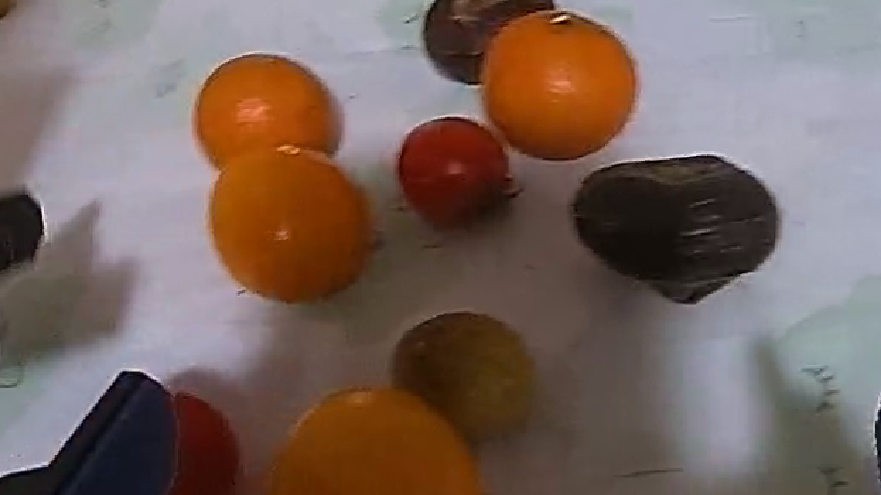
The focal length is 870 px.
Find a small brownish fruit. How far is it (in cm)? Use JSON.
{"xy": [464, 372], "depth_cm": 15.7}
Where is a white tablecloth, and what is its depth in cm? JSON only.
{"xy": [809, 89], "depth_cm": 22.6}
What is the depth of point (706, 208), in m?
0.167
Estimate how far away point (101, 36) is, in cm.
33.4
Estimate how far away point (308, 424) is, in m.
0.141
